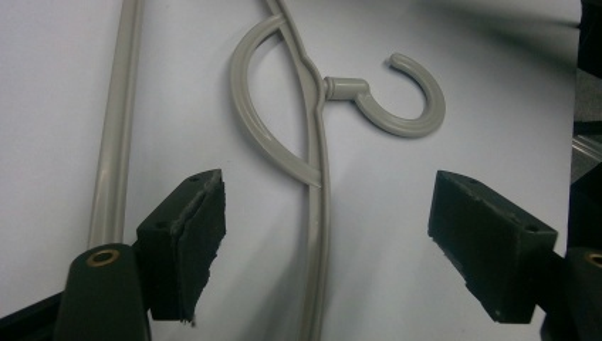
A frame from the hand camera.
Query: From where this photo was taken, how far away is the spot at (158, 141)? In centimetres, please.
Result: 15.7cm
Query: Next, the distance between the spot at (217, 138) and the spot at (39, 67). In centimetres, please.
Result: 10.3cm
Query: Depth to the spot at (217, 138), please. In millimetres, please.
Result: 164mm
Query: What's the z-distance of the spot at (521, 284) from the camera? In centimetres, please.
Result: 7.0cm
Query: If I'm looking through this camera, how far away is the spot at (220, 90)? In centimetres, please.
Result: 18.0cm
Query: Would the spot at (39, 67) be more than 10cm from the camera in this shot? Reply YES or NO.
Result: YES
